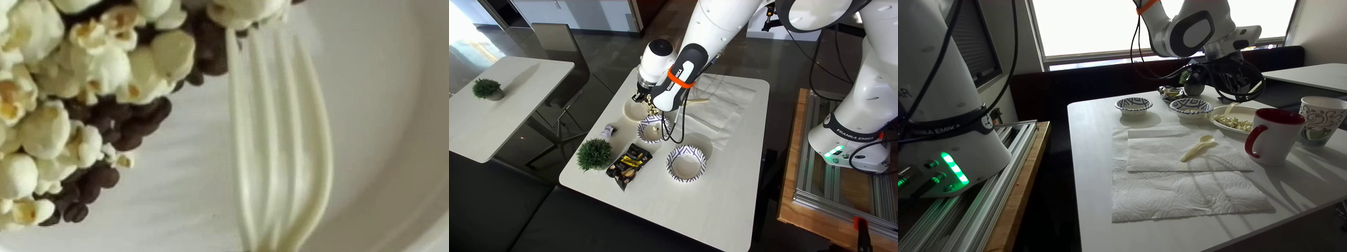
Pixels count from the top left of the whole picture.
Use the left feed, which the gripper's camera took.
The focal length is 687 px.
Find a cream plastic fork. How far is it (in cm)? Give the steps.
Pixel: (281, 150)
Edge pixels: (233, 175), (332, 169)
Apparent size = sqrt((332 - 233)^2 + (175 - 169)^2) = 99 px
Physical size: about 2.4 cm
Distance from the camera = focal length * physical size / apparent size = 687 * 2.4 / 99 = 16.7 cm
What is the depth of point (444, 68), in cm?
20.2
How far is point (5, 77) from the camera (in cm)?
17.0
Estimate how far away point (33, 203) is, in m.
0.219
